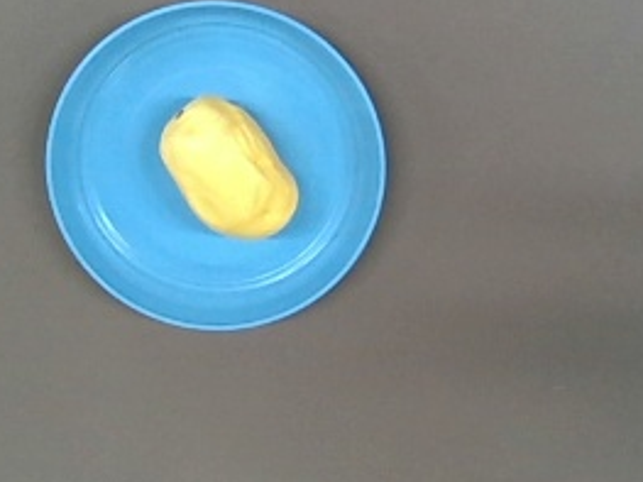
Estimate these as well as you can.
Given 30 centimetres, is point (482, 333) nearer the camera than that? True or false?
false
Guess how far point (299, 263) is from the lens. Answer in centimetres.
58.3 centimetres
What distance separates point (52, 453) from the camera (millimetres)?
626 millimetres
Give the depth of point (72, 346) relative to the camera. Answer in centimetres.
60.6 centimetres
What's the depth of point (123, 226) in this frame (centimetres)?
57.9 centimetres
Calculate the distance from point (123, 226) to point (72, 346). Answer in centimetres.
8.9 centimetres
